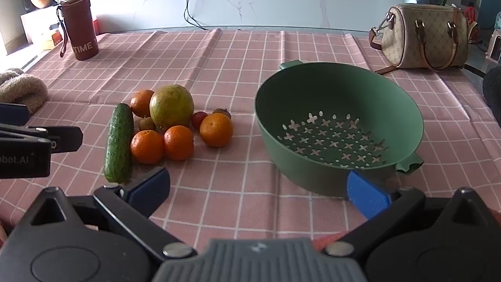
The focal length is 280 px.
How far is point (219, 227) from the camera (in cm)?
26.1
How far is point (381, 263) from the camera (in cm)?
4.9
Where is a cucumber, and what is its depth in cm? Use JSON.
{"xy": [117, 161], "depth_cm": 28.7}
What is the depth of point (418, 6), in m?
0.483
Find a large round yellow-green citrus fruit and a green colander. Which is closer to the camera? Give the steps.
Large round yellow-green citrus fruit: at (170, 104), depth: about 34.7 cm
Green colander: at (328, 119), depth: about 39.3 cm
Compare the depths: 34.7 < 39.3
Closer to the camera: large round yellow-green citrus fruit
